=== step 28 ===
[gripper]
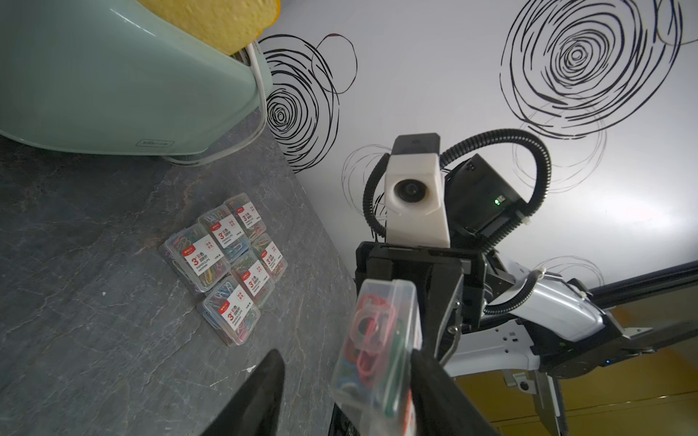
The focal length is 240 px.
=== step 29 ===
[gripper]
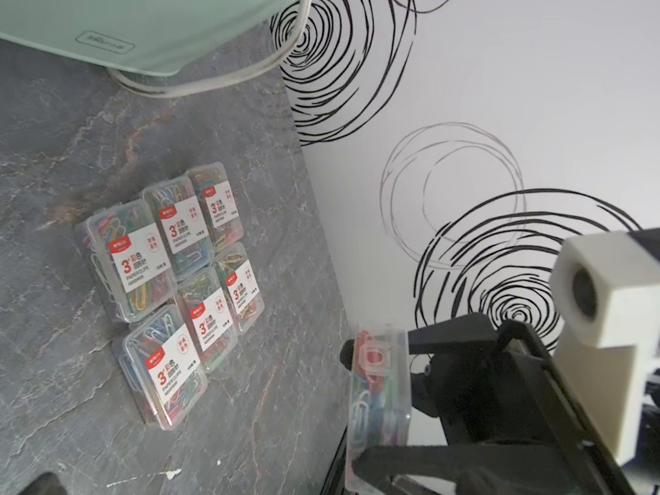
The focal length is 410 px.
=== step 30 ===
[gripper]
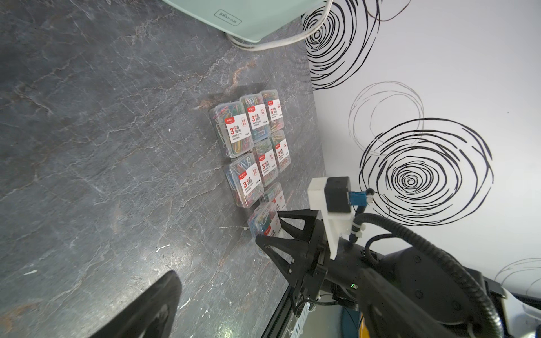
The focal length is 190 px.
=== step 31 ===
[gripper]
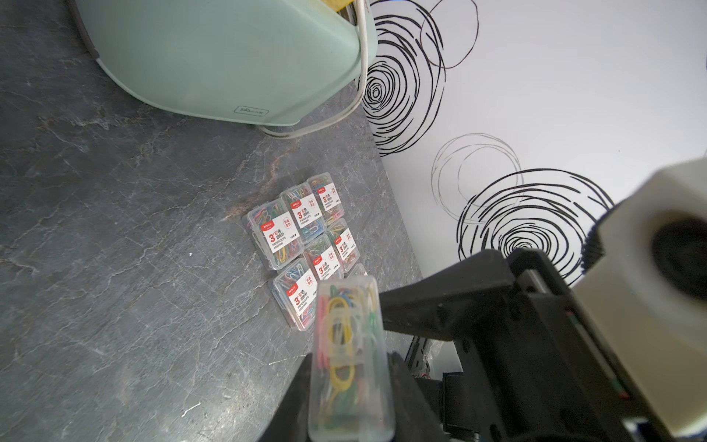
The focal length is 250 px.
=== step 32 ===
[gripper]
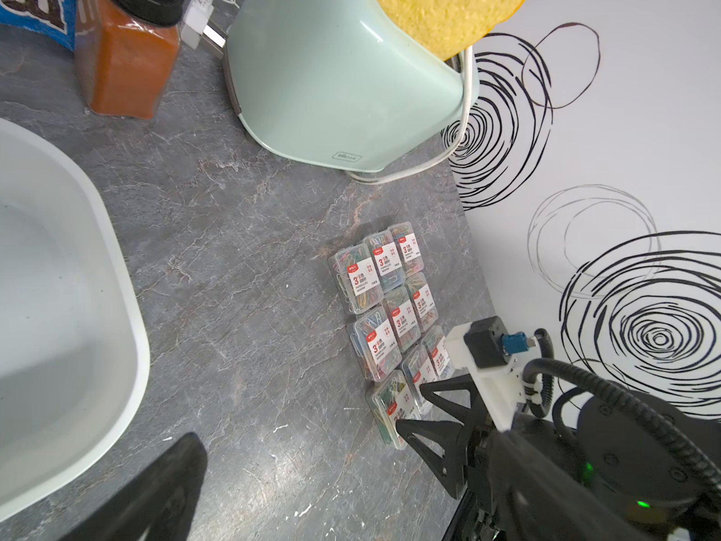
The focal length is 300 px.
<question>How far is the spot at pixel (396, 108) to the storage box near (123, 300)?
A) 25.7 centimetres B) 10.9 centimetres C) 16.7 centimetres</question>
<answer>A) 25.7 centimetres</answer>
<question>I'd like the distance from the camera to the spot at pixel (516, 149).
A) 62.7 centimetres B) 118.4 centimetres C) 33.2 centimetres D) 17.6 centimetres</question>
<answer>A) 62.7 centimetres</answer>
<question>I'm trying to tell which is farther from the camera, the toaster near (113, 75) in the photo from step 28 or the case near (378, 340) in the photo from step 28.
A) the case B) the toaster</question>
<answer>B) the toaster</answer>
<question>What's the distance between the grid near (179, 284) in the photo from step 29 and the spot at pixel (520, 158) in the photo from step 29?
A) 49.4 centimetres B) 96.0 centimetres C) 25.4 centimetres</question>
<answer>A) 49.4 centimetres</answer>
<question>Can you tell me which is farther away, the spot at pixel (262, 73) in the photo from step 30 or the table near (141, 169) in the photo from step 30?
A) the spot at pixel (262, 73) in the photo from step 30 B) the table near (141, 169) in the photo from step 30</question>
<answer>A) the spot at pixel (262, 73) in the photo from step 30</answer>
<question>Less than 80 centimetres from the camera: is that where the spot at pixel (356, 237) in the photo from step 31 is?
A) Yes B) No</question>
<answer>A) Yes</answer>
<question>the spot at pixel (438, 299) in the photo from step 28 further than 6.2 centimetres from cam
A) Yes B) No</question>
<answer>A) Yes</answer>
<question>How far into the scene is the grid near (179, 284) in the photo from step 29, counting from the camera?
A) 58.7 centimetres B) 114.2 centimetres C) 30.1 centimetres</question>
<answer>C) 30.1 centimetres</answer>
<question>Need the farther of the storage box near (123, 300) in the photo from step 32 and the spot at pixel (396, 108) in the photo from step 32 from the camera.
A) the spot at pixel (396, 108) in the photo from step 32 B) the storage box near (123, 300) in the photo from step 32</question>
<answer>A) the spot at pixel (396, 108) in the photo from step 32</answer>
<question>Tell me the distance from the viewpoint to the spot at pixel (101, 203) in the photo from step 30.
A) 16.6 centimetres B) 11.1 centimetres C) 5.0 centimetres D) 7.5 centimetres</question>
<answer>A) 16.6 centimetres</answer>
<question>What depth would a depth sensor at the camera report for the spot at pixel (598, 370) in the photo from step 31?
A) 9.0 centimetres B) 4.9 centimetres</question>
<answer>A) 9.0 centimetres</answer>
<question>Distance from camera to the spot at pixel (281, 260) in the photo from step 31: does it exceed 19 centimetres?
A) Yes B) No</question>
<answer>A) Yes</answer>
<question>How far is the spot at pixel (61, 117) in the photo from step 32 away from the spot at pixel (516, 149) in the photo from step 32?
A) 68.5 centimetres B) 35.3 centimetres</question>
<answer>A) 68.5 centimetres</answer>
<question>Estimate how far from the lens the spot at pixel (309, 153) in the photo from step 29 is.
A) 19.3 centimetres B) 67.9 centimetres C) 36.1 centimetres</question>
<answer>B) 67.9 centimetres</answer>
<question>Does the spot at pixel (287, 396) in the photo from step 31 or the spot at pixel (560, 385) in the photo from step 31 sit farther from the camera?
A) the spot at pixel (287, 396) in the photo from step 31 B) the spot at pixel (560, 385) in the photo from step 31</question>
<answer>B) the spot at pixel (560, 385) in the photo from step 31</answer>
